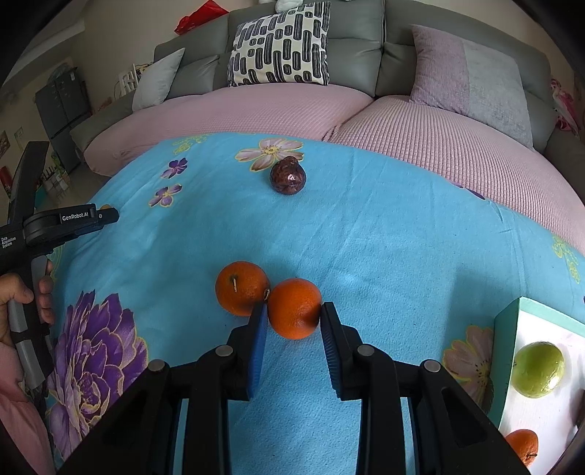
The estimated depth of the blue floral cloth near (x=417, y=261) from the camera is 15.2 cm.
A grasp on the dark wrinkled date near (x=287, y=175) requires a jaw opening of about 3.4 cm.
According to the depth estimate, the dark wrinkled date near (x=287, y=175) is 19.5 cm from the camera.
